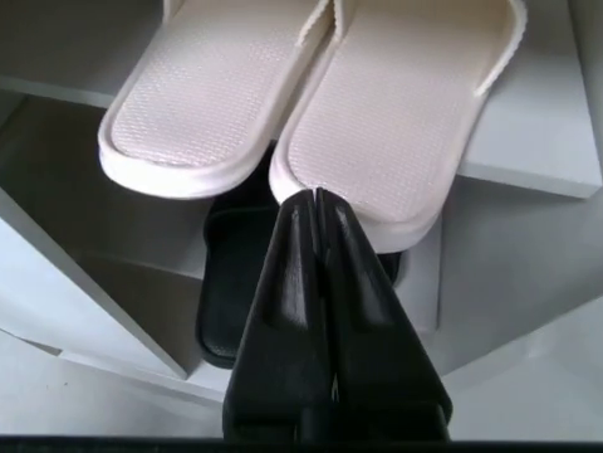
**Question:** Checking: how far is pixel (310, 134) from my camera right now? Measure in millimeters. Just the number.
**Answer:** 225

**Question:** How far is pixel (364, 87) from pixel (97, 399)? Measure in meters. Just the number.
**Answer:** 0.680

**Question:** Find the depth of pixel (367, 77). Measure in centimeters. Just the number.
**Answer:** 25.3

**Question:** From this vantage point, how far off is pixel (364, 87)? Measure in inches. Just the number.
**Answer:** 9.8

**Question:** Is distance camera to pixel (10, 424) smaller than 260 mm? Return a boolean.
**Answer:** False

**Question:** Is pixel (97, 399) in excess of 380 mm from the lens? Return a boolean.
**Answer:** True

